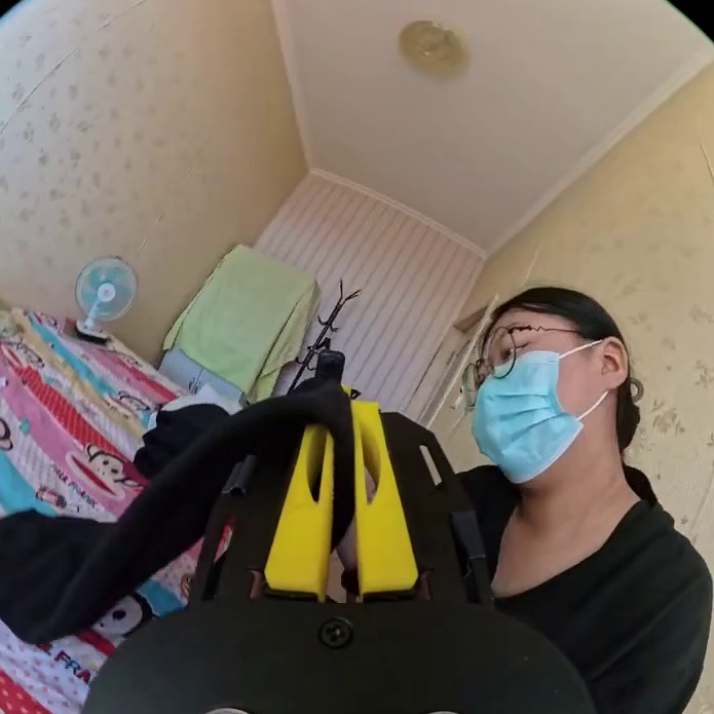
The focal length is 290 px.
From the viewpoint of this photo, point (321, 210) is 3.01 meters away.
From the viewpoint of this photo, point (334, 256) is 2.96 meters away.
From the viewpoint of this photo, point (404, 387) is 2.91 meters away.
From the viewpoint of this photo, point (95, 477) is 0.53 meters away.
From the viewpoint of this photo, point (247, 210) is 2.58 meters away.
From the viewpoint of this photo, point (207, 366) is 2.42 meters away.
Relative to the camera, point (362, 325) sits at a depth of 2.92 meters.
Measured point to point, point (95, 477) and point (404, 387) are 2.66 meters apart.
